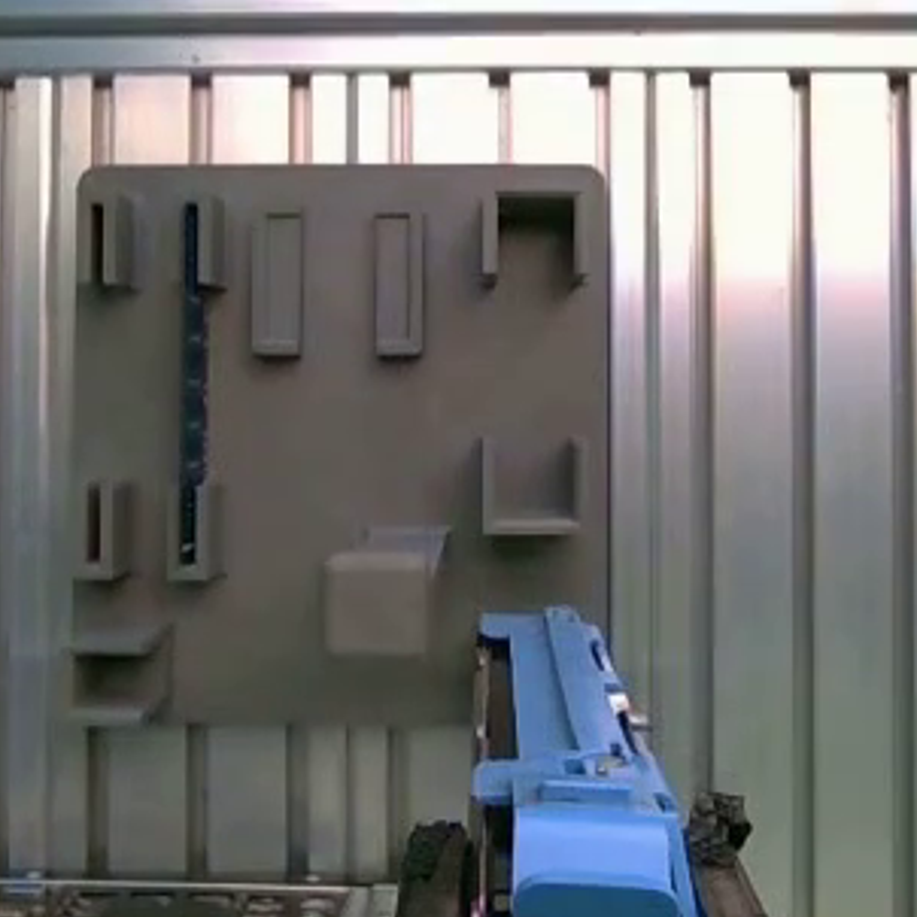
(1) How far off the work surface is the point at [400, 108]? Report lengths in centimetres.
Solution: 0.0 cm
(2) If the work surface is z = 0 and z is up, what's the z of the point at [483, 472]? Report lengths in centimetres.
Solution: 2.0 cm
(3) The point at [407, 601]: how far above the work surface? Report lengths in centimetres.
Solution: 14.2 cm
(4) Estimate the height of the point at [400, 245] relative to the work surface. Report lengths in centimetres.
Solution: 1.5 cm
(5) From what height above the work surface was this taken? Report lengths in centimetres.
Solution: 47.1 cm
